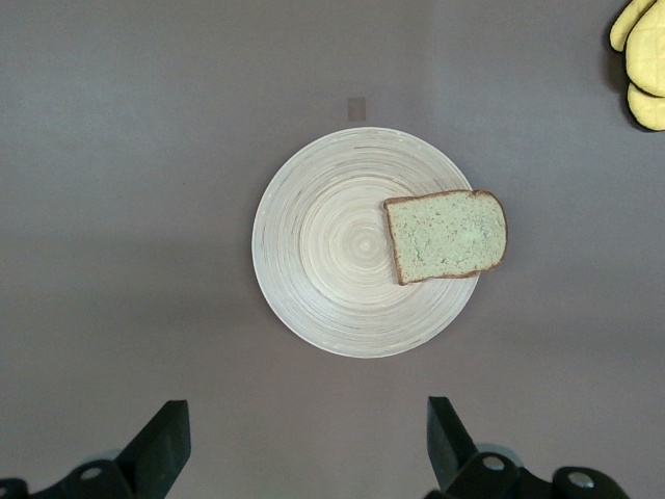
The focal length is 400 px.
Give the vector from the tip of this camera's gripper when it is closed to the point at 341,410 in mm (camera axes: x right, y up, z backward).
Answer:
(19, -171, -437)

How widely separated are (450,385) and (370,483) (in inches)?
7.95

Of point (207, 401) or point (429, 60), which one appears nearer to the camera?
point (429, 60)

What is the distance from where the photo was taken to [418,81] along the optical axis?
20.49 inches

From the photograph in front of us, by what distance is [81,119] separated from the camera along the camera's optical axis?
0.525m

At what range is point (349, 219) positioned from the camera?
21.38 inches

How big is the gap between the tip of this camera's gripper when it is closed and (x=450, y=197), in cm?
38.6

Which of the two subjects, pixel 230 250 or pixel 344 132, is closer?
pixel 344 132

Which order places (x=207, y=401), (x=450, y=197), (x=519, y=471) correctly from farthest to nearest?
(x=207, y=401) → (x=450, y=197) → (x=519, y=471)

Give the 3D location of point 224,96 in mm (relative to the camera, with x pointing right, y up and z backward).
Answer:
(-144, 206, -522)

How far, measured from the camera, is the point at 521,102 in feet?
1.716

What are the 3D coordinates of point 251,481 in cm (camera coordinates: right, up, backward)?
(-13.0, -35.3, -62.1)

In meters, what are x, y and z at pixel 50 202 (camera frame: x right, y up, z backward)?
(-0.389, 0.071, -0.544)

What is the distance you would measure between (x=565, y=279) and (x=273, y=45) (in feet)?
1.663

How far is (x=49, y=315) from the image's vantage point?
0.573 m

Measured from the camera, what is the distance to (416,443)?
610 mm

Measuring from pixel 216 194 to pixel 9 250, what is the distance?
30.2 centimetres

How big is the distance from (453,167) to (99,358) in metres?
0.563

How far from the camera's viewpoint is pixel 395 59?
51.6cm

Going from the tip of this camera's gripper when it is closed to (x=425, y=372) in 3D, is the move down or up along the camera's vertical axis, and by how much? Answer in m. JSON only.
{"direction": "down", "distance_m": 0.113}

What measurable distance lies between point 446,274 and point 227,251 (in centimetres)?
29.8

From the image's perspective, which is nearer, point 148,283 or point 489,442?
point 148,283

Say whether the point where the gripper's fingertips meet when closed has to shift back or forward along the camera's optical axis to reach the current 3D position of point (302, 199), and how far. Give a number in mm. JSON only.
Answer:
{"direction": "forward", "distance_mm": 362}

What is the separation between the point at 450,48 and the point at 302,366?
1.566 ft

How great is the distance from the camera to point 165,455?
0.426 feet

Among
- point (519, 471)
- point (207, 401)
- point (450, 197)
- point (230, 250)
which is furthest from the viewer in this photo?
point (207, 401)

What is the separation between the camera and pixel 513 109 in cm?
52.5
